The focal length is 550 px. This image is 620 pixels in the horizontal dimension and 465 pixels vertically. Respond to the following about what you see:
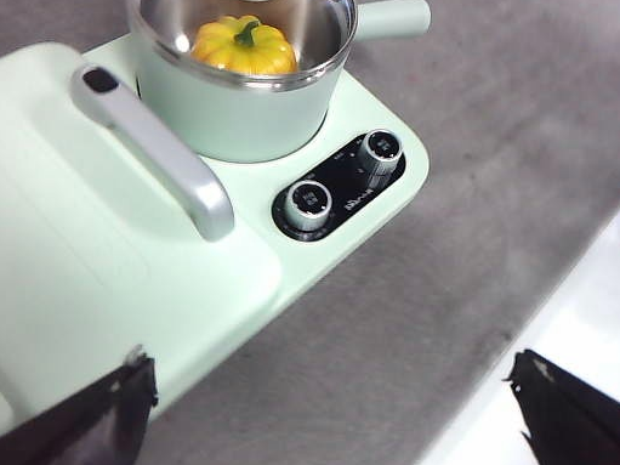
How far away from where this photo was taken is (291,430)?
0.391 m

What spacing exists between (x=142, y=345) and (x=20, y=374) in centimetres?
6.2

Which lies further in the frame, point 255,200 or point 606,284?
point 606,284

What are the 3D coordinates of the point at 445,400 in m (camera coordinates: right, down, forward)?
(0.105, 0.130, 0.423)

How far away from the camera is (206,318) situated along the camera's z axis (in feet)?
1.088

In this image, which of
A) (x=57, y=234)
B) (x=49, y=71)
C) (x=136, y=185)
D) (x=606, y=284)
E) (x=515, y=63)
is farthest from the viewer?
(x=515, y=63)

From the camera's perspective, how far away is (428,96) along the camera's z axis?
0.580m

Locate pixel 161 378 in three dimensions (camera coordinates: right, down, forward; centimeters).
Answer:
(-8.3, 8.2, 31.4)

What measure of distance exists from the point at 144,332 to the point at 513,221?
1.176 feet

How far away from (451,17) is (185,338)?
0.513 m

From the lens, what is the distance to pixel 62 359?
30.7 cm

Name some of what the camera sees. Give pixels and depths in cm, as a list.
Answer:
- yellow-orange pumpkin [243,46]: 38.7 cm

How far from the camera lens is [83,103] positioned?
14.38 inches

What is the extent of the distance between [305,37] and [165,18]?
0.096 meters

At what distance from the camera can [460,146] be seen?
0.555 m

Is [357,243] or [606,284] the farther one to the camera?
[606,284]

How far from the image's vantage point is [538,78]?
2.062 feet

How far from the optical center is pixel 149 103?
1.354 feet
